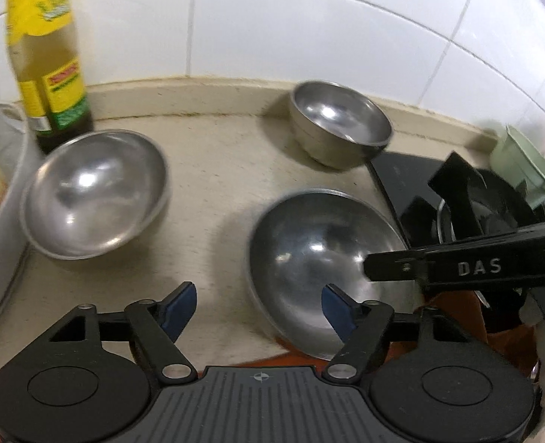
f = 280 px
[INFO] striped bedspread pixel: Striped bedspread not visible.
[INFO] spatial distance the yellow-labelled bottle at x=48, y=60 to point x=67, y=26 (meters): 0.035
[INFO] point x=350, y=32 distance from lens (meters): 0.260
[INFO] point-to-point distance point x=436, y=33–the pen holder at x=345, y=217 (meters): Not visible.
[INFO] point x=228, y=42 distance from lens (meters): 0.255
